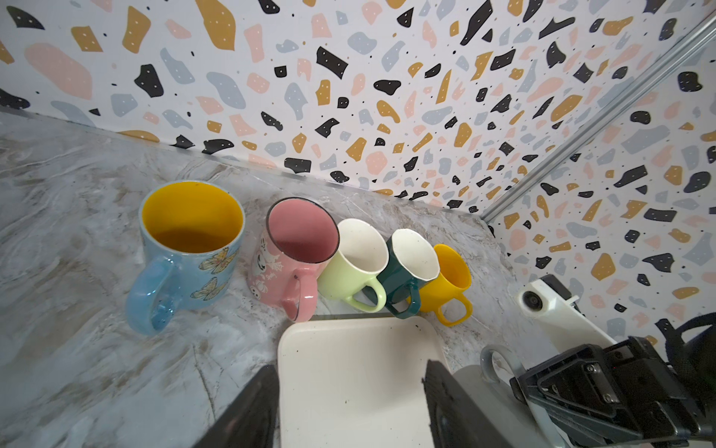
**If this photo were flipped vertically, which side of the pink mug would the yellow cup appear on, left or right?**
right

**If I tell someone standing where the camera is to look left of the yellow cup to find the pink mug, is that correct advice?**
yes

